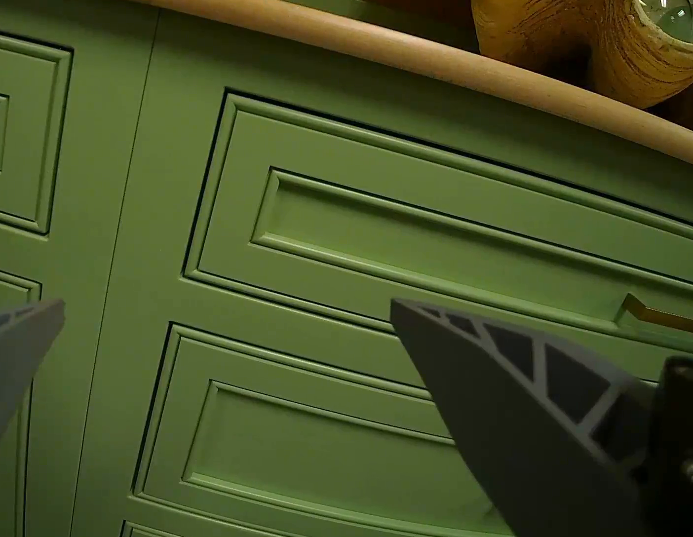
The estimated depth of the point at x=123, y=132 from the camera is 28.1 cm.
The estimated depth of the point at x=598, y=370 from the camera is 7.9 cm.
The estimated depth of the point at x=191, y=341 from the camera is 35.7 cm.
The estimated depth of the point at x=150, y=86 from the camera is 26.9 cm.
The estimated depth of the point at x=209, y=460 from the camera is 41.7 cm.
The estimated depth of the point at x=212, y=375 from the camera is 37.3 cm.
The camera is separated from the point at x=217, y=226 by 31.7 cm.
